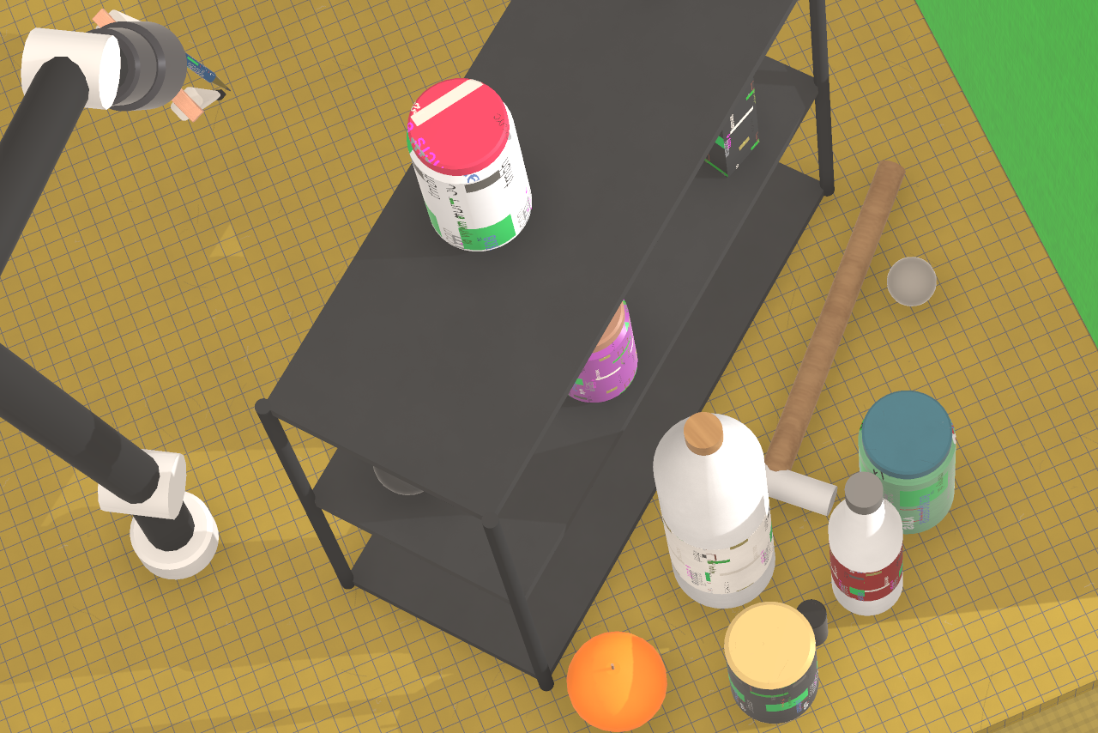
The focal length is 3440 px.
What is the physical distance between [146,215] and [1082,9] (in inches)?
34.25

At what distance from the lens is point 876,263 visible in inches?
118.45

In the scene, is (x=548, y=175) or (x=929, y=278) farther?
(x=929, y=278)

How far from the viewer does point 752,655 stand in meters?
2.773

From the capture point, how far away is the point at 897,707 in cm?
285.9

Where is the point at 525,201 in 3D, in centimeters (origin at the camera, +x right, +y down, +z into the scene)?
(-1.8, -12.3, 256.2)

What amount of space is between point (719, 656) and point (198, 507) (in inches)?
18.27

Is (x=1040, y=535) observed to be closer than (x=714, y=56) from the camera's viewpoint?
No

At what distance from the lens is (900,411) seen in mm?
2799

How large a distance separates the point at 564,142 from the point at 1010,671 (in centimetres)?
61.5

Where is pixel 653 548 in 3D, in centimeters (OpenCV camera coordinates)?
(8.9, 15.5, 293.2)

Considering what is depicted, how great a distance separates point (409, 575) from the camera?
2.931 meters

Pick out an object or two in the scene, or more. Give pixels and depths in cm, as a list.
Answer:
- can (771, 662): 277.0 cm
- bottle (865, 548): 274.8 cm

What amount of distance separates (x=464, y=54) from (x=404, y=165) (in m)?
0.121

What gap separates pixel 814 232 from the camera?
3.026 m

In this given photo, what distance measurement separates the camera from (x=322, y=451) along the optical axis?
2.994 metres

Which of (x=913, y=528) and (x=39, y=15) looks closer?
(x=913, y=528)

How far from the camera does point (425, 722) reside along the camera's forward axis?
2.894 meters
